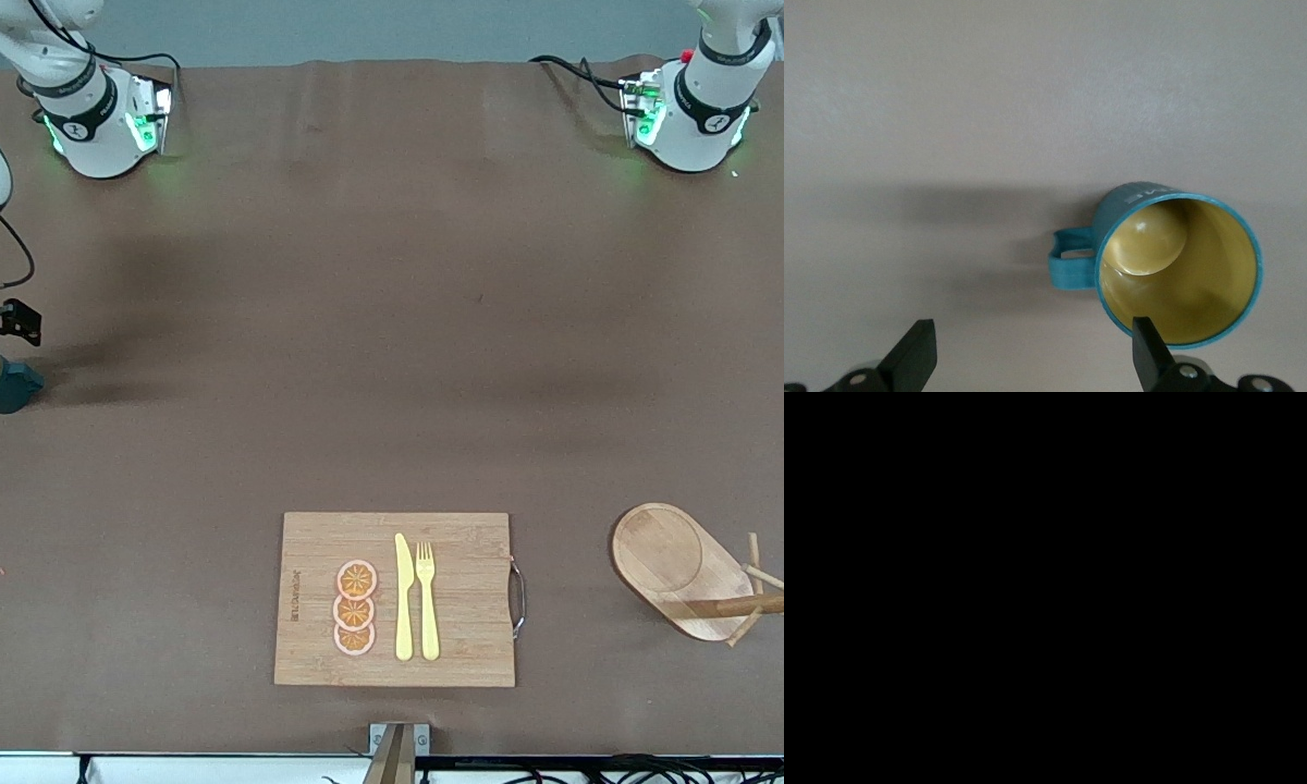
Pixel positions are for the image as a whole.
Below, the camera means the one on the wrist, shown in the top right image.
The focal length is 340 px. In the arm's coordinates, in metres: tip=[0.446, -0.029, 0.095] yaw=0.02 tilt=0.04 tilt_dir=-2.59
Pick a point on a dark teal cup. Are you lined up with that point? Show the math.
Dark teal cup: pixel (1174, 270)
Going straight down, the gripper lands at: (1046, 261)
Error right in the picture ≈ 0.096 m
Error up in the picture ≈ -0.003 m
Picture right, in the arm's axes = (cos(yaw), sin(yaw)) = (cos(0.02), sin(0.02)) = (1.000, 0.020)
Picture up, in the arm's axes = (-sin(yaw), cos(yaw)) = (-0.020, 1.000)
Move = error right × picture right + error up × picture up = 0.096 × (1.000, 0.020) + (-0.003) × (-0.020, 1.000) = (0.096, -0.001) m
Target = tip + move = (0.446, -0.029) + (0.096, -0.001) = (0.542, -0.030) m
Distance to move = √(0.096² + (-0.001)²) = 0.096 m
Lined up (within 0.02 m)? 0.096 ≥ 0.02, so no
